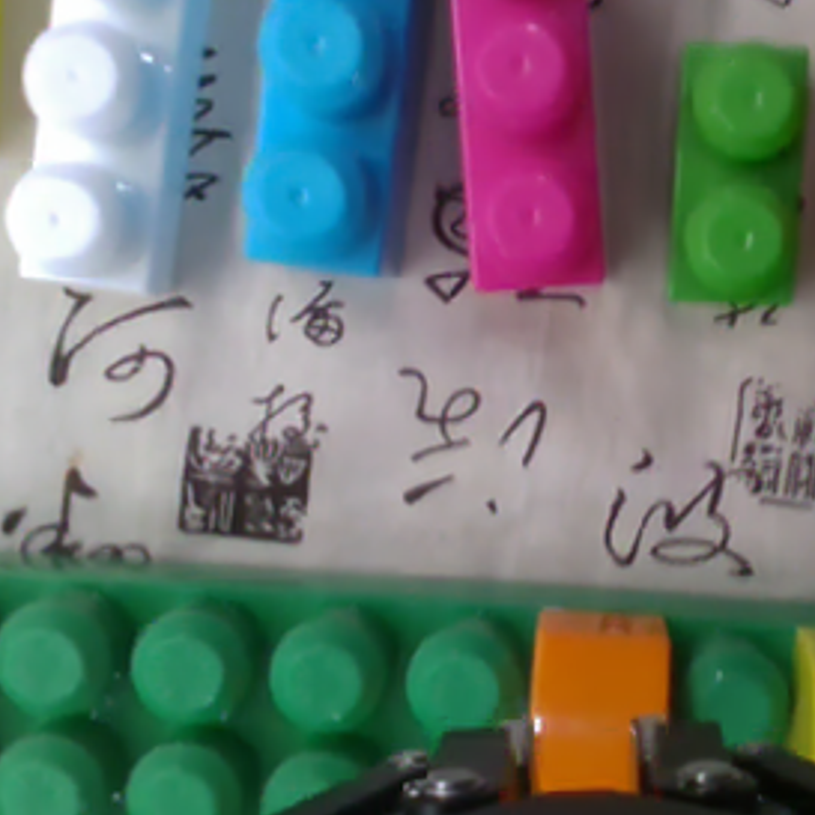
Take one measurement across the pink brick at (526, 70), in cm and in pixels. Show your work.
Real span ≈ 2.8 cm
Edges: (459, 75), (590, 66)
Span in pixels = sqrt((590 - 459)^2 + (75 - 66)^2) = 131 px
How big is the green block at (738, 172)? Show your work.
Real span ≈ 5.8 cm
Edges: (729, 303), (747, 47)
Span in pixels = sqrt((747 - 729)^2 + (303 - 47)^2) = 257 px
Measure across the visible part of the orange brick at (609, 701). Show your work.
Real span ≈ 3.0 cm
Edges: (532, 701), (667, 701)
Span in pixels = 667 - 532 = 135 px
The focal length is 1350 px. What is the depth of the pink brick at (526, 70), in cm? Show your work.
Depth = focal length * real span / span in pixels = 1350 * 2.8 / 131 = 28.9 cm
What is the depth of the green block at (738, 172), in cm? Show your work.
Depth = focal length * real span / span in pixels = 1350 * 5.8 / 257 = 30.5 cm
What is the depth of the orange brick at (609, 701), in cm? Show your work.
Depth = focal length * real span / span in pixels = 1350 * 3.0 / 135 = 30.0 cm
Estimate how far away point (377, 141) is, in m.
0.303
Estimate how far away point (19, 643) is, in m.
0.307
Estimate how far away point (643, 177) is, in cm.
34.2
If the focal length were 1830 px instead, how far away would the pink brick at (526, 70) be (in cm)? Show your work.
Depth = focal length * real span / span in pixels = 1830 * 2.8 / 131 = 39.1 cm
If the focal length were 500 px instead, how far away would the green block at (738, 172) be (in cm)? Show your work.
Depth = focal length * real span / span in pixels = 500 * 5.8 / 257 = 11.3 cm
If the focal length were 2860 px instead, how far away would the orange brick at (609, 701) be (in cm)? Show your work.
Depth = focal length * real span / span in pixels = 2860 * 3.0 / 135 = 63.6 cm
